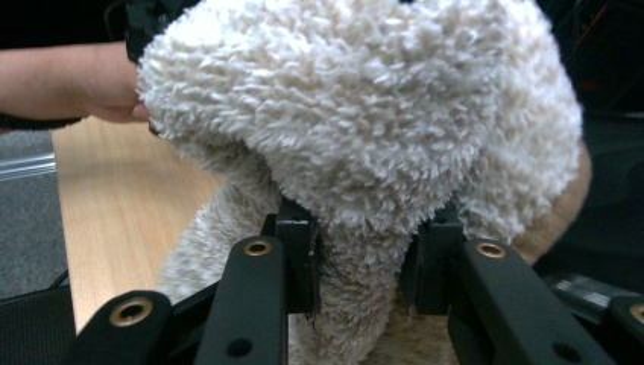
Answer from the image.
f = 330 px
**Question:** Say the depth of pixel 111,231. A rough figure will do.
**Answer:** 29 centimeters or so.

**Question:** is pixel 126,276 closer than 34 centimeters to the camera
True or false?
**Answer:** True

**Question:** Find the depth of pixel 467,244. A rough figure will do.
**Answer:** Depth: 7 centimeters.

